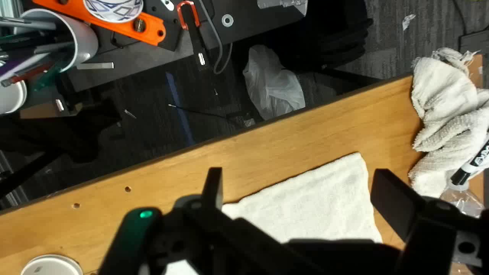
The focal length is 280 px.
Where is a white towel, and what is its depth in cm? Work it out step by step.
Pixel: (450, 105)
Opposite edges: (447, 182), (452, 50)
Size in pixels = sqrt((452 - 447)**2 + (182 - 50)**2) = 132 px
Actual size ~ 20.6 cm
Depth = focal length * actual size / size in pixels = 280 * 20.6 / 132 = 43.7 cm
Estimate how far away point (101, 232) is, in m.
0.439
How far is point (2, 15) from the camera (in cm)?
37.7
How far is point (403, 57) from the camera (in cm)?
130.7
